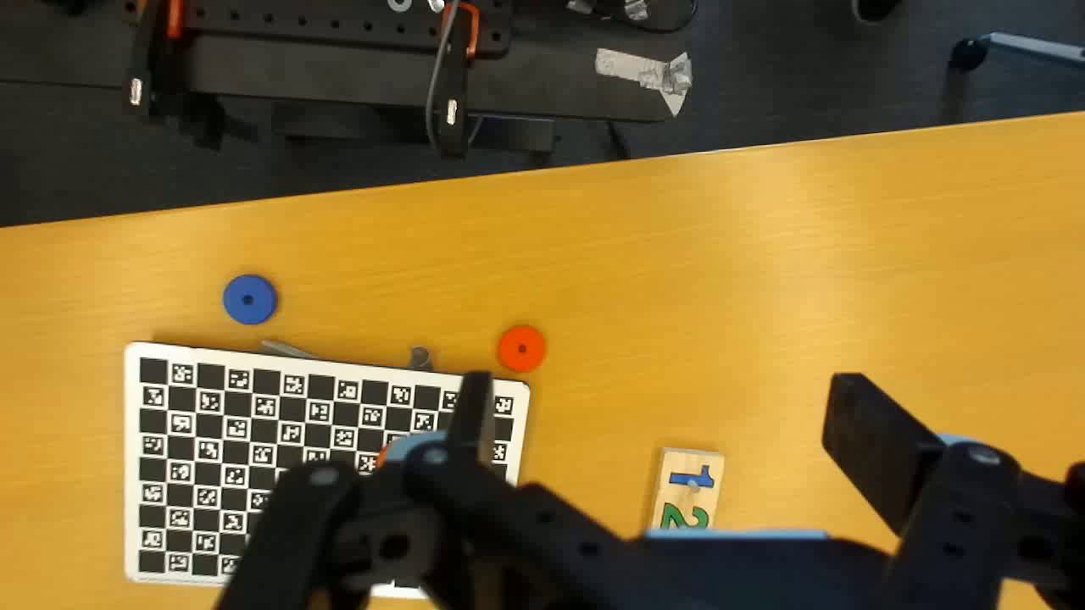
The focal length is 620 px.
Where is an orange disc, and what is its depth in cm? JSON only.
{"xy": [521, 348], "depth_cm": 49.9}
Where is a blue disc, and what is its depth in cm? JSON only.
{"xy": [250, 299], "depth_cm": 47.2}
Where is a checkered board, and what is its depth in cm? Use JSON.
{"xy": [235, 413], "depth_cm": 47.4}
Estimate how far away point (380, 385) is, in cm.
47.9
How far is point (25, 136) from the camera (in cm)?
136.7
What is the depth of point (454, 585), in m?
0.110
